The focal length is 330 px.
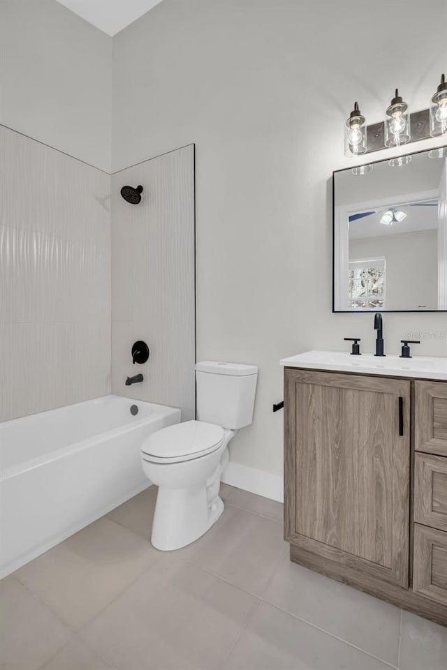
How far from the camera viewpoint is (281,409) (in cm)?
192

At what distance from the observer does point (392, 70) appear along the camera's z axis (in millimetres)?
1559

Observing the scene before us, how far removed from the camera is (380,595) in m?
1.24

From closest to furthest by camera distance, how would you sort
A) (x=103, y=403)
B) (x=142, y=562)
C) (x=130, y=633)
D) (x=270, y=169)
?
(x=130, y=633)
(x=142, y=562)
(x=270, y=169)
(x=103, y=403)

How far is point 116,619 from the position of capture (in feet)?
3.84

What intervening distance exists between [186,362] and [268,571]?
1.28 meters

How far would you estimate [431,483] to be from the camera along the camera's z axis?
1.10 metres

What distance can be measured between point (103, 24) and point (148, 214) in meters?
1.52

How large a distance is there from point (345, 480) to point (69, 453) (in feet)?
4.07

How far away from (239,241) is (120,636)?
1.90 m

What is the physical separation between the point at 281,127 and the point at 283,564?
88.0 inches

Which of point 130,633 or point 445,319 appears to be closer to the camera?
point 130,633

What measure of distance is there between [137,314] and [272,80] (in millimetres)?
1731

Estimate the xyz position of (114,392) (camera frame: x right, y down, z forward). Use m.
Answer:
(-0.90, 0.48, 2.69)

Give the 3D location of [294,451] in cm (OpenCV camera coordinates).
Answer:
(30, 49, 138)

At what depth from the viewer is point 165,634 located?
1.12 m

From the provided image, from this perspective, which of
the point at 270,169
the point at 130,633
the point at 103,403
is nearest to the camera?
the point at 130,633

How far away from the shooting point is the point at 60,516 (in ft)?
5.05

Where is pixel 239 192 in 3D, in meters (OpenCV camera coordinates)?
(0.10, -0.87, 2.01)

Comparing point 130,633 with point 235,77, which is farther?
point 235,77

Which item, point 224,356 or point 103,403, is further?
point 103,403

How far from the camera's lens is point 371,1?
1600mm

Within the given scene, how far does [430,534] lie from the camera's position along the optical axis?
3.64ft
